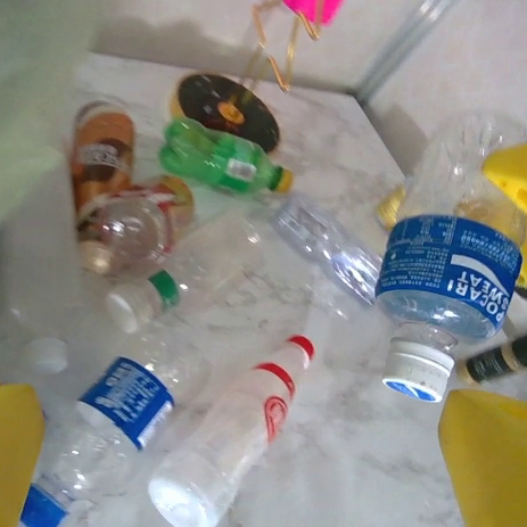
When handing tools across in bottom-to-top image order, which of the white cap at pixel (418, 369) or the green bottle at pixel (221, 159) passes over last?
The green bottle

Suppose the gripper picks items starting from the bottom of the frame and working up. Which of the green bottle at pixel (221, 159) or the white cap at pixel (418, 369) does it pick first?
The white cap

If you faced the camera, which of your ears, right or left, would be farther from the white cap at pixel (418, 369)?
Right

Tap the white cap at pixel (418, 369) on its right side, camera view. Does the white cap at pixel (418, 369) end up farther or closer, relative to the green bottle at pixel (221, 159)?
Closer

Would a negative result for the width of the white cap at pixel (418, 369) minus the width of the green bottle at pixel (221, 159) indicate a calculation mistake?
No

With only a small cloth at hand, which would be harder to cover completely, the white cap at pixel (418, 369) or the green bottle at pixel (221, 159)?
The green bottle

